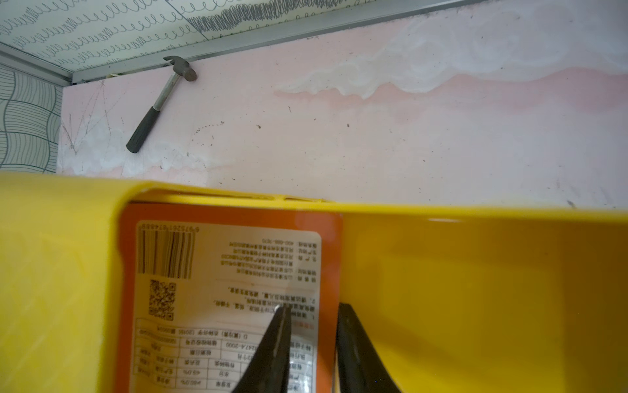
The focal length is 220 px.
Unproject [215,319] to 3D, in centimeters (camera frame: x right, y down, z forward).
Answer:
(-4.1, 5.0, 9.4)

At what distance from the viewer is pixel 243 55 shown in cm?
31.5

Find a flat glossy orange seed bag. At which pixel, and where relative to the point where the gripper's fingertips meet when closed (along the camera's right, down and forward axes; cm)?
[231, 271], offset (-3.4, -2.0, -0.2)

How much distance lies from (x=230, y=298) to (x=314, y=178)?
18.8cm

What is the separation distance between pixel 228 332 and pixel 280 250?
4.0cm

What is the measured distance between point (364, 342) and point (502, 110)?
0.248 m

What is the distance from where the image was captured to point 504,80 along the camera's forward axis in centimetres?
21.3

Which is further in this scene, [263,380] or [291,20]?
[291,20]

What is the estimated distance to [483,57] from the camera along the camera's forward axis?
22.0cm

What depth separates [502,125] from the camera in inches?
8.30

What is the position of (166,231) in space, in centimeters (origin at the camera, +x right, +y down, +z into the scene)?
(-6.3, 1.6, 9.7)

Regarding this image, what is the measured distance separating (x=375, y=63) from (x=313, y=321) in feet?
0.859

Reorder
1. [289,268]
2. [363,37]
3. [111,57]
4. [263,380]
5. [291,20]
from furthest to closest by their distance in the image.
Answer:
1. [111,57]
2. [291,20]
3. [363,37]
4. [289,268]
5. [263,380]

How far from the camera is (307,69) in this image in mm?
281

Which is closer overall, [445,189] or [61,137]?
[445,189]

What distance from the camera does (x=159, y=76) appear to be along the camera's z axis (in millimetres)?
363

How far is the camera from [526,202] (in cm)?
20.1

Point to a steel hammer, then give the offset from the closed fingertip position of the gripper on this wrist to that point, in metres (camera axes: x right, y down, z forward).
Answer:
(159, 105), offset (-0.243, -0.181, 0.256)

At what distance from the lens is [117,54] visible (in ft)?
1.341
